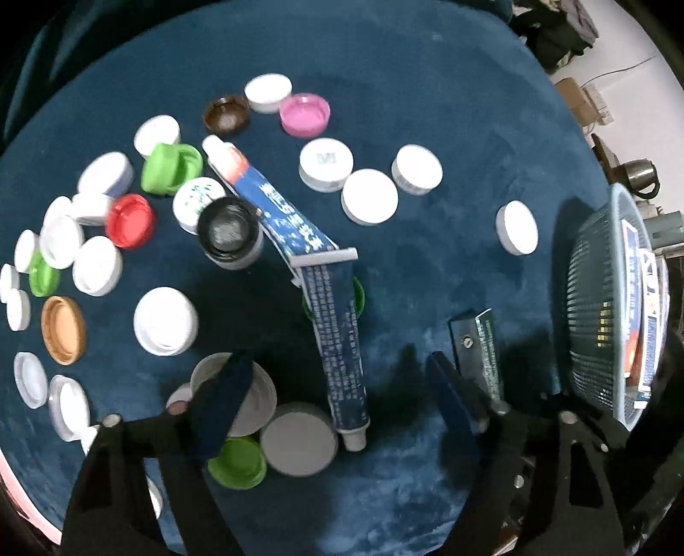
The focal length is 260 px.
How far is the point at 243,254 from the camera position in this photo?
118 millimetres

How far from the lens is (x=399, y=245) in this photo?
0.488 ft

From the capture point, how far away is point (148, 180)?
4.30 inches

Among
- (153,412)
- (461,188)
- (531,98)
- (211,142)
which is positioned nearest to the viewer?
(153,412)

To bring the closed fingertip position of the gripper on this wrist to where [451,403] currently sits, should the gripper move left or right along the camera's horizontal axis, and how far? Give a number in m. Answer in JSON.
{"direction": "right", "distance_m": 0.041}

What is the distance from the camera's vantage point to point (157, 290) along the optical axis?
4.17 inches

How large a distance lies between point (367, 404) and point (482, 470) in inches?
3.43

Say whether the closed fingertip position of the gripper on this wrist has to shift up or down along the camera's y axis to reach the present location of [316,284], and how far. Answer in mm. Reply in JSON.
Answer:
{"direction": "up", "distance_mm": 35}

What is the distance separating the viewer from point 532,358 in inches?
6.48

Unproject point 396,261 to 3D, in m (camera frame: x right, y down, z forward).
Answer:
(0.031, -0.013, 0.147)

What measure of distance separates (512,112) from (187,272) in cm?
35.2

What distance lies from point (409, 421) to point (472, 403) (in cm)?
7.2

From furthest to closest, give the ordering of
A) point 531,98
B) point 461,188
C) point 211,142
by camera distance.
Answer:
point 531,98 > point 461,188 > point 211,142

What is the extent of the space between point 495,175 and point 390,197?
117 millimetres

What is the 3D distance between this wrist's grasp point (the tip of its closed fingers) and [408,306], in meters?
0.047

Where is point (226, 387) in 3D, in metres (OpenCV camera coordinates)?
(-0.041, 0.036, 0.083)

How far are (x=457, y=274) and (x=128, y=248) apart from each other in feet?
0.645

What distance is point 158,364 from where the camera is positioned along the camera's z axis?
110 mm

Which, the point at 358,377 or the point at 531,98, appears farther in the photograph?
the point at 531,98

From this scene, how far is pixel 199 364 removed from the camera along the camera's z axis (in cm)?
10.5

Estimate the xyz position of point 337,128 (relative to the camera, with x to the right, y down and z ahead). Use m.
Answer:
(-0.002, -0.102, 0.151)

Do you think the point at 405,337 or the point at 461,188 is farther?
the point at 461,188

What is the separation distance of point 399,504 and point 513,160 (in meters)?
0.297

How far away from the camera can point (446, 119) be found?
0.578 ft

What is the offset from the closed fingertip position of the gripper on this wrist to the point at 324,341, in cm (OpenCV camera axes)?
(-0.7, -1.0, -1.6)

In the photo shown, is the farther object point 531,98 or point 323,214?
point 531,98

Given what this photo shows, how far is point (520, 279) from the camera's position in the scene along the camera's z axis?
0.557 feet
